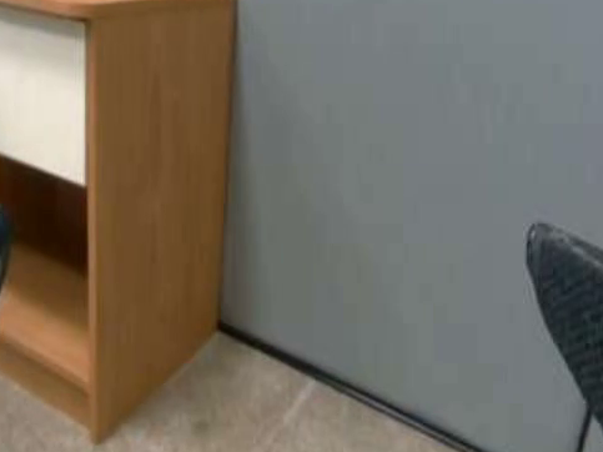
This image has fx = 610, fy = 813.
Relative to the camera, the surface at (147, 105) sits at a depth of 73.0 centimeters.
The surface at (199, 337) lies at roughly 95.9 centimeters from the camera.
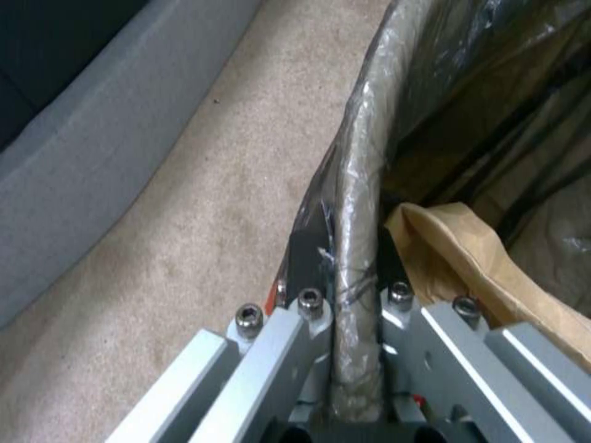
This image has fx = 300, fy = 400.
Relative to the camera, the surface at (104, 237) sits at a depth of 53.3 centimeters.
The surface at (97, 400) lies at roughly 43.1 centimeters from the camera.
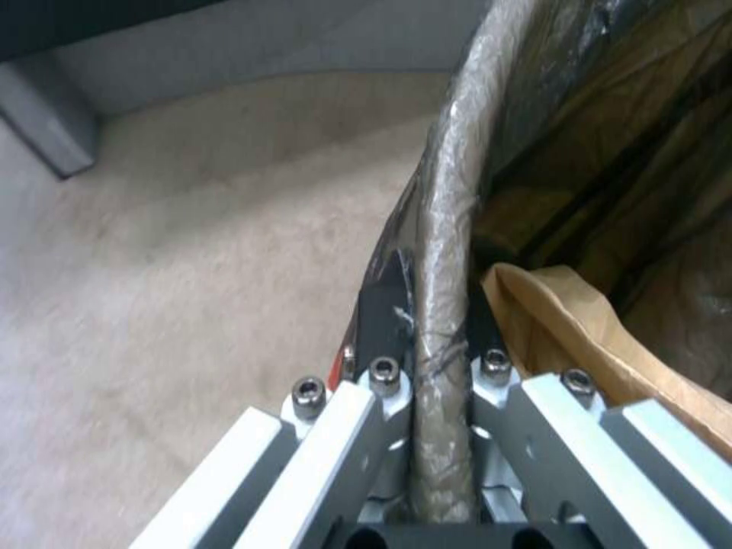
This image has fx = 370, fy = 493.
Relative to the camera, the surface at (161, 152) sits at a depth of 61.0 centimeters.
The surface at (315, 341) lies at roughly 45.5 centimeters from the camera.
